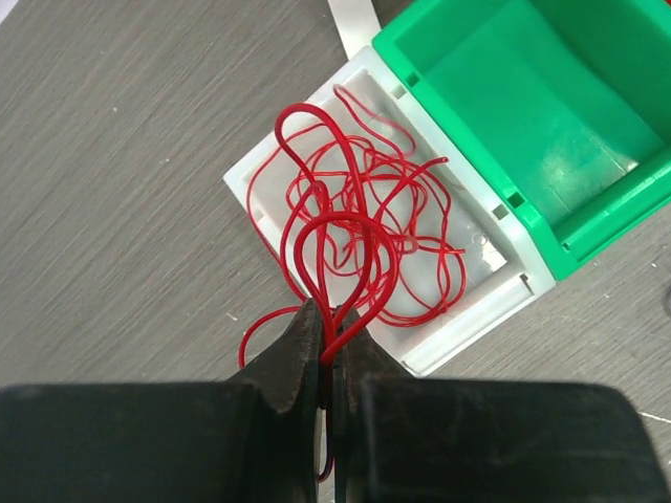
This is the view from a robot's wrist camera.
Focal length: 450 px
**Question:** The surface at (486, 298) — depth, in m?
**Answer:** 0.278 metres.

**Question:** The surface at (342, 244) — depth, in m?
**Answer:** 0.336 metres.

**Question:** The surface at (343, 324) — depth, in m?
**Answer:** 0.119 metres.

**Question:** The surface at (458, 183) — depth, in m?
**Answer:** 0.263 metres.

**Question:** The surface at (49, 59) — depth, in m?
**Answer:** 0.419 metres.

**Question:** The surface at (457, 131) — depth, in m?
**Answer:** 0.250 metres.

